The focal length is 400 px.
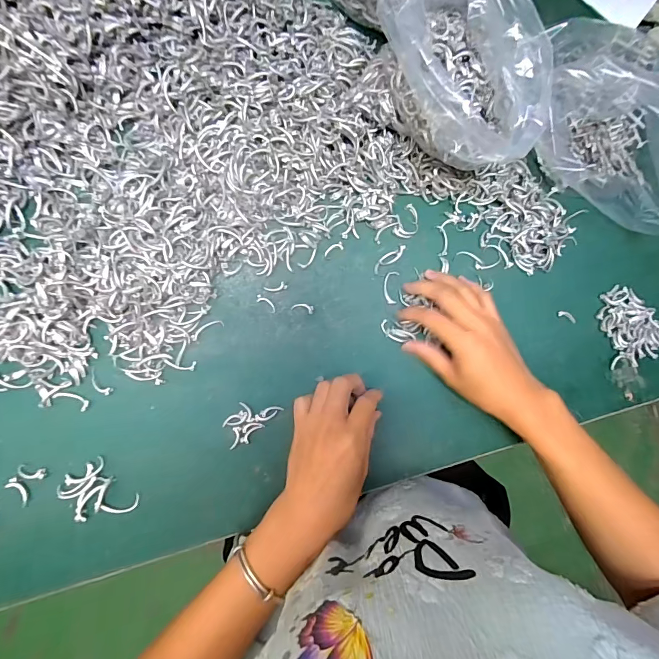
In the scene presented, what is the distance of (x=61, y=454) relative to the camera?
1.116ft

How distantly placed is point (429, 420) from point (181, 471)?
22.4 cm

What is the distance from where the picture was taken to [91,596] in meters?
1.040

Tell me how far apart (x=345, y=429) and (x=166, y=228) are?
23.4cm

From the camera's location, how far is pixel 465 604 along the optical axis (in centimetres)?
18.8

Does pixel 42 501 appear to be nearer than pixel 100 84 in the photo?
Yes

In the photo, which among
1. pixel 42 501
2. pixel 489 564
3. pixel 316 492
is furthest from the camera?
pixel 42 501

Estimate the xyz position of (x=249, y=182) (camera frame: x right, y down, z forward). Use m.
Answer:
(-0.070, -0.132, 0.373)

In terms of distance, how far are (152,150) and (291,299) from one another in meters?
0.183

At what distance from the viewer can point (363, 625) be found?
0.186 metres

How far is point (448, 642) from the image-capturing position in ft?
0.571

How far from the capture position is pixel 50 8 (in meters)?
0.346

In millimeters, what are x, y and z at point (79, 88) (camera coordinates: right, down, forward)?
(-213, -206, 369)

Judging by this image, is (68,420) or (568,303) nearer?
(68,420)

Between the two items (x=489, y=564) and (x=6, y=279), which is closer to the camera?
(x=489, y=564)

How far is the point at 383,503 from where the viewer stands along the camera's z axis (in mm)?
329

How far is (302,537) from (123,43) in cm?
43.3

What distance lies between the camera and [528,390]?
320mm

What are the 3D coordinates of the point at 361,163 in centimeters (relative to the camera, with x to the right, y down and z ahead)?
(3.3, -15.7, 38.4)

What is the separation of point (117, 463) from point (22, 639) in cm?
101.1

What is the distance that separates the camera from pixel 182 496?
1.109ft

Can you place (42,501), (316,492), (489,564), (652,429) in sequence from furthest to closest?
(652,429) > (42,501) > (316,492) > (489,564)

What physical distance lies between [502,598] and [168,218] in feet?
1.218
